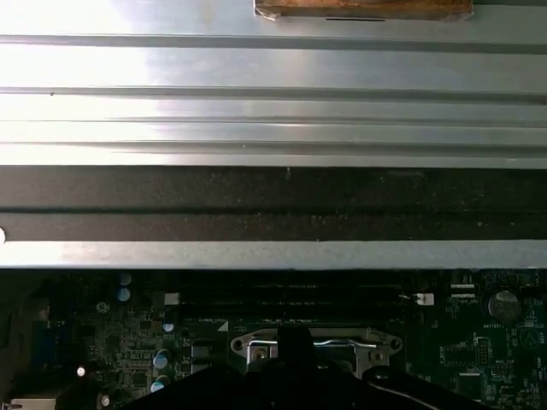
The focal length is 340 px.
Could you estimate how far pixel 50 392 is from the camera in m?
0.174

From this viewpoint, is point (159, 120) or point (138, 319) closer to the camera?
point (138, 319)

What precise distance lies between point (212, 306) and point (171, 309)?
2.4cm

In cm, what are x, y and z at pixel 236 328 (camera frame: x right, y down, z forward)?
(-2.2, 7.1, 20.2)

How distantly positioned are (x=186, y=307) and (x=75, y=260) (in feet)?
0.490

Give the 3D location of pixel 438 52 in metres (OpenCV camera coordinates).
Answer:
(0.123, -0.117, 0.250)

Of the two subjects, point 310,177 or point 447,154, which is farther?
point 447,154

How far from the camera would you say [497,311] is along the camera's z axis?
0.201 meters

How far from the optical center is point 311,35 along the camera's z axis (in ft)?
0.813

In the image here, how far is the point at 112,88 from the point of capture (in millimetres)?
243

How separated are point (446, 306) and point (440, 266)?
0.562 feet

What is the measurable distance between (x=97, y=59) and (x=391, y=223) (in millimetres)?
261

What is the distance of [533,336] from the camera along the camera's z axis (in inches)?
8.10

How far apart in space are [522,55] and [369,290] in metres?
0.214

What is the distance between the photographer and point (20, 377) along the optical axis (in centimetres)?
17.9

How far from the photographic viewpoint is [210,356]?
198 mm

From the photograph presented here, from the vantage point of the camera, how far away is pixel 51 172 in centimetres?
6.0

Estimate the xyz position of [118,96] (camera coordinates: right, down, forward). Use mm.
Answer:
(-112, -82, 242)

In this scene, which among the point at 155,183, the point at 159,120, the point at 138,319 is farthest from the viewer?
the point at 159,120

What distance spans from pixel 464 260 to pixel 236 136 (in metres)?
0.200

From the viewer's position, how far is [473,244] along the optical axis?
61mm

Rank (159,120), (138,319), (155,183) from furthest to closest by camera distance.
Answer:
(159,120) > (138,319) > (155,183)

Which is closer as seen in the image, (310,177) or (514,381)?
(310,177)
